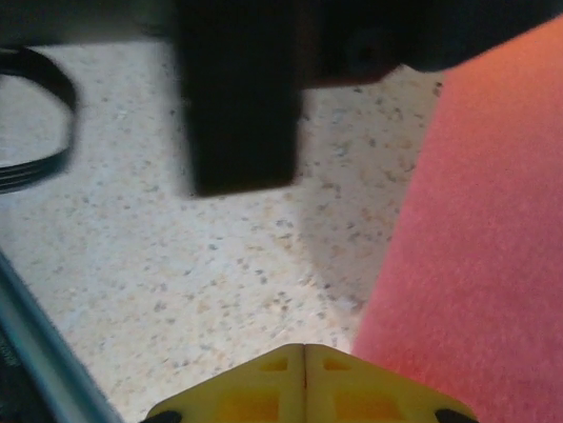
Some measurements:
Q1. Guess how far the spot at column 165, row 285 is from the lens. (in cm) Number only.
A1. 18.7

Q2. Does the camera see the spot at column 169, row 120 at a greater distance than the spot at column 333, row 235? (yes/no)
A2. yes

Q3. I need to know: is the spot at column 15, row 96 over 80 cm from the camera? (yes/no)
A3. no

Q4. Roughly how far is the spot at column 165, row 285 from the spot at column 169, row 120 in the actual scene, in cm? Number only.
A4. 7.4

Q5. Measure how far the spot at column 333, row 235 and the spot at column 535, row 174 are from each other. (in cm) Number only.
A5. 5.9

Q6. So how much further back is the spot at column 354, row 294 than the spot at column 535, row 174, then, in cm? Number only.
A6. 3.4

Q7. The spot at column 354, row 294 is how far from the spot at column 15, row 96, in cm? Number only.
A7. 31.3

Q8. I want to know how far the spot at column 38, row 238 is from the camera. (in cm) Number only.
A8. 28.2

